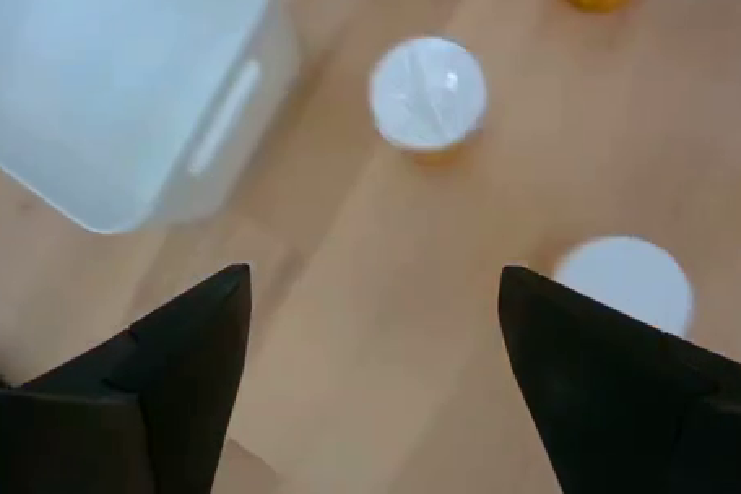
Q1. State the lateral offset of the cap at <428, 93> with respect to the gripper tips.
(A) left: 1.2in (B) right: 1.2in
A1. B

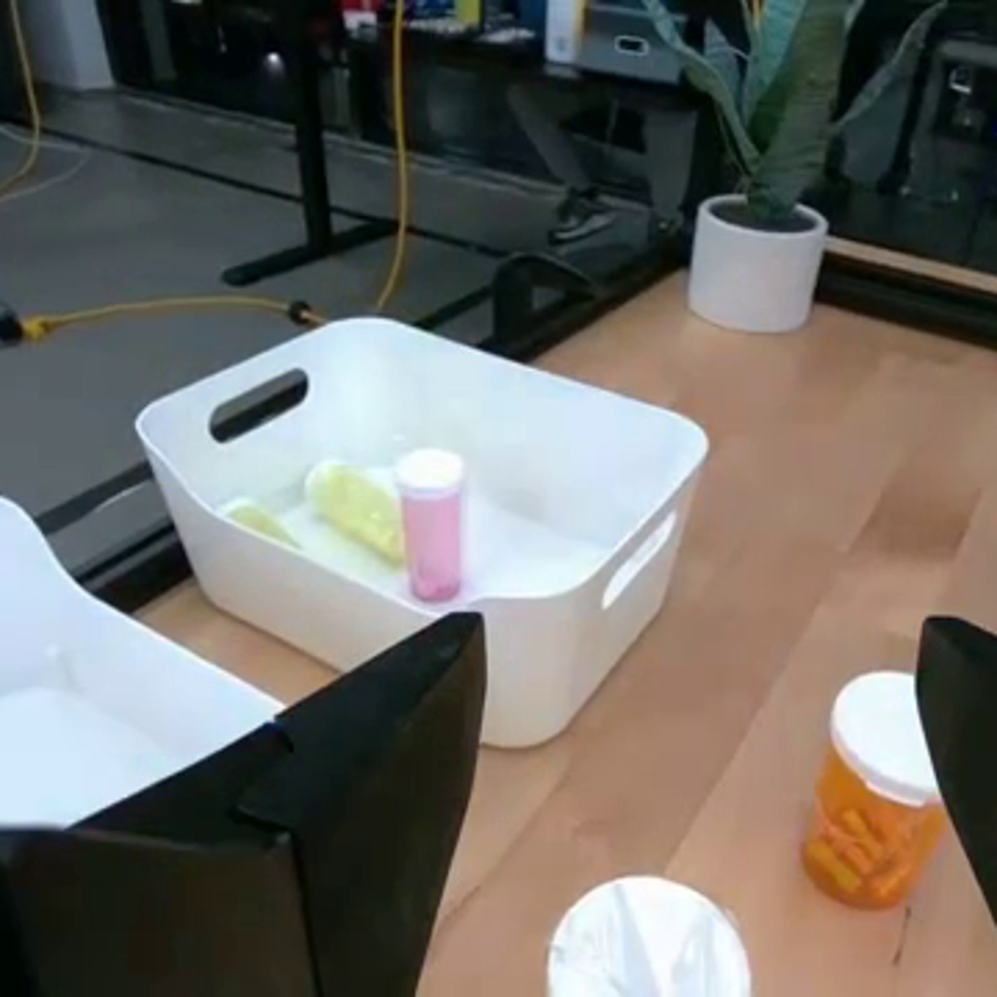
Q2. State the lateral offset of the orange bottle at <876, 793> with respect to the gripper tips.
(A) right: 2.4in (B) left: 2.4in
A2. A

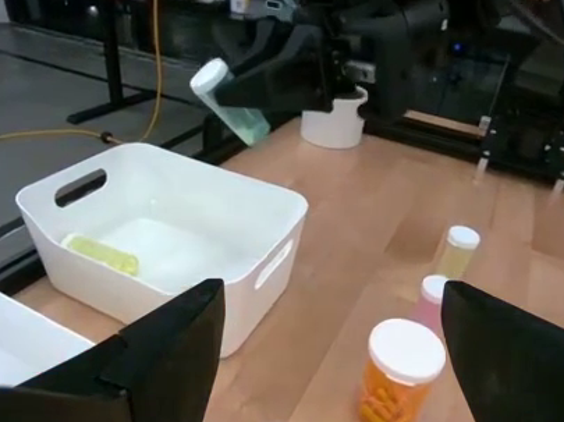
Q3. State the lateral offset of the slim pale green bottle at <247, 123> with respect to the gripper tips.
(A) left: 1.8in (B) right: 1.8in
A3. A

